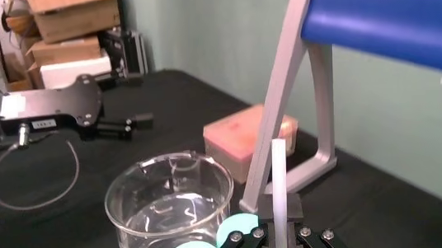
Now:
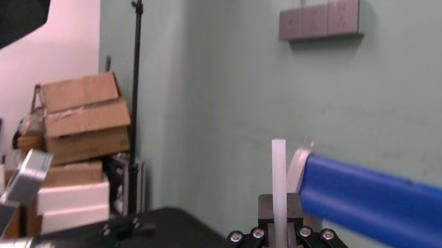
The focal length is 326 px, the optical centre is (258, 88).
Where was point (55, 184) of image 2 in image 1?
[55, 61]
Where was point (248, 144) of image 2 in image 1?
[246, 2]
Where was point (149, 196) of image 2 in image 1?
[152, 68]
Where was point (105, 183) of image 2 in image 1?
[106, 57]
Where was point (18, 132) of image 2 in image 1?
[4, 12]
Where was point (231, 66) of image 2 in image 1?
out of view
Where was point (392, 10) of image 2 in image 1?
out of view
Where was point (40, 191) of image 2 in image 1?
[42, 68]
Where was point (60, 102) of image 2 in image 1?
out of view
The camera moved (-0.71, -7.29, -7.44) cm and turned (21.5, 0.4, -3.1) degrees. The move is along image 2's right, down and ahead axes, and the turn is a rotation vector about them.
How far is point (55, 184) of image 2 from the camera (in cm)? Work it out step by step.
Match in image 1: (55, 61)
Lens distortion: small
Corrected for the turn = (55, 61) rotated by (-21.5, -0.4, 3.1) degrees = (43, 175)
Disparity in x = 43 − 55 = -12 px
Pixels from centre = 43 − 258 = -215 px
Depth = (focal length × move right − pixels from centre × move ahead) ÷ disparity = (326 × (-0.71) − (-215) × (-7.44)) ÷ (-12) = (-231.46 − 1599.6) ÷ (-12) = -1831.06 ÷ (-12) = 152.6 cm
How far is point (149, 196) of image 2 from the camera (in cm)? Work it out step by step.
Match in image 1: (152, 68)
Lens distortion: small
Corrected for the turn = (152, 68) rotated by (-21.5, -0.4, 3.1) degrees = (142, 188)
Disparity in y = 188 − 196 = -8 px, too small to triangulate
Depth ≈ 172.1 cm
